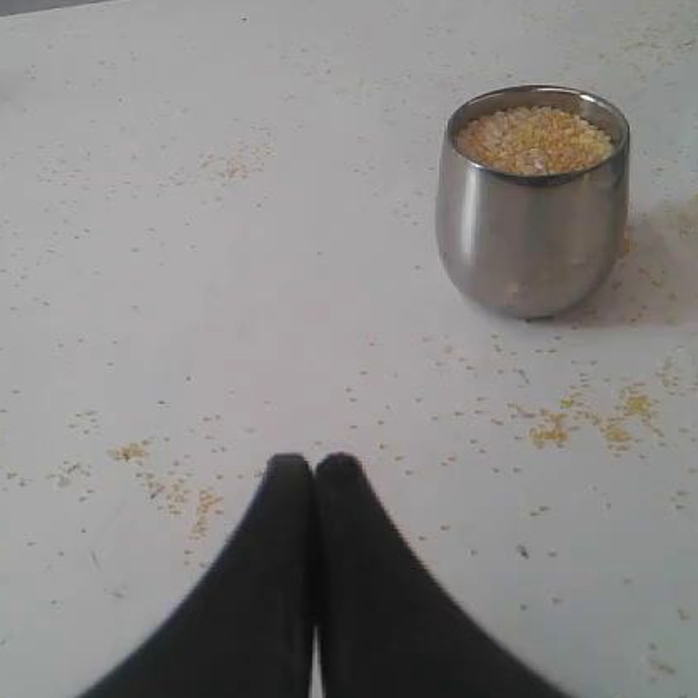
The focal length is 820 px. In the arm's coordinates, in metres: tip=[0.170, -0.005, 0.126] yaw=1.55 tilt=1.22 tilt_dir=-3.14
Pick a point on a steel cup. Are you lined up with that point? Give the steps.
Steel cup: pixel (533, 197)
Going straight down, the gripper lands: below the picture
Error right in the picture ≈ 0.075 m
Error up in the picture ≈ 0.173 m
Picture right, in the arm's axes = (cos(yaw), sin(yaw)) = (cos(1.55), sin(1.55)) = (0.021, 1.000)
Picture up, in the arm's axes = (-sin(yaw), cos(yaw)) = (-1.000, 0.021)
Move = error right * picture right + error up * picture up = 0.075 * (0.021, 1.000) + 0.173 * (-1.000, 0.021) = (-0.171, 0.079) m
New position = tip + move = (0.170, -0.005) + (-0.171, 0.079) = (-0.001, 0.074) m
Distance to move = sqrt((-0.171)^2 + 0.079^2) = 0.188 m
Lined up (within 0.02 m)? 0.188 >= 0.02, so no
